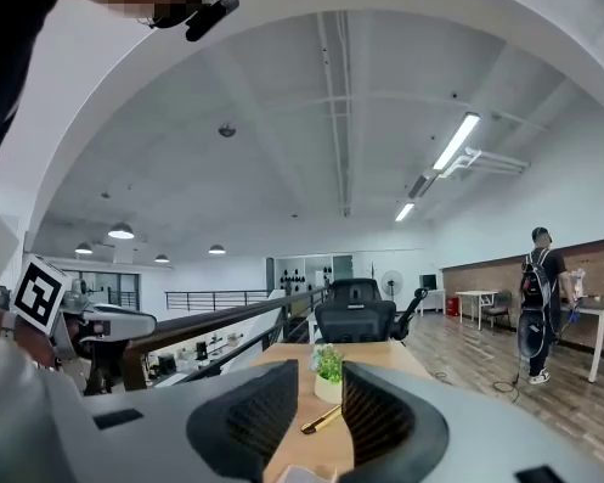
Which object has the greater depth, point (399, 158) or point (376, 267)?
Point (376, 267), I'd say.
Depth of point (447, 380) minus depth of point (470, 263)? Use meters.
-1.95 m.
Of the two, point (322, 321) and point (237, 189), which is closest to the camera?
The nearer one is point (322, 321).
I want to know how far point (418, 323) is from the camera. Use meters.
Around 3.64 m.
